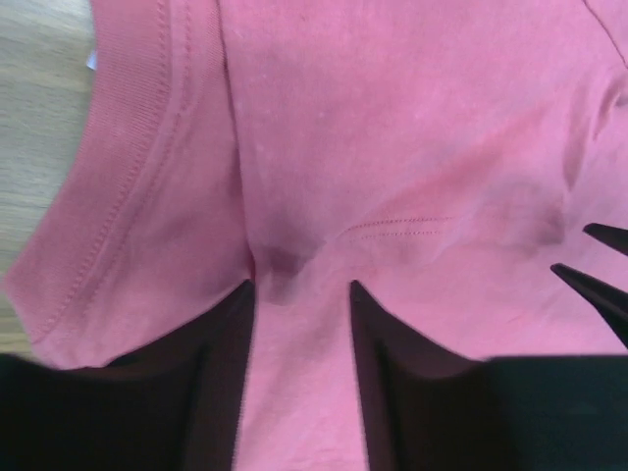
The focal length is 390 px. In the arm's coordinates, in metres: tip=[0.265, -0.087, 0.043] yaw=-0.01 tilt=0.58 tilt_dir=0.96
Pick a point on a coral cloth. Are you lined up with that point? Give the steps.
Coral cloth: pixel (424, 151)
Going straight down, the gripper lands at: (279, 257)
Offset right in the image ~ 0.072 m
Offset up in the image ~ 0.044 m
Image right, in the arm's axes = (cos(yaw), sin(yaw)) = (cos(-0.01), sin(-0.01)) = (1.000, -0.010)
Image up, in the arm's axes = (-sin(yaw), cos(yaw)) = (0.010, 1.000)
Move = offset right * image right + offset up * image up = 0.072 * (1.000, -0.010) + 0.044 * (0.010, 1.000) = (0.072, 0.043) m
Target = tip + move = (0.265, -0.087) + (0.072, 0.043) = (0.337, -0.044) m
Distance to move = sqrt(0.072**2 + 0.043**2) = 0.084 m
Lined up (within 0.02 m)? 0.084 >= 0.02, so no
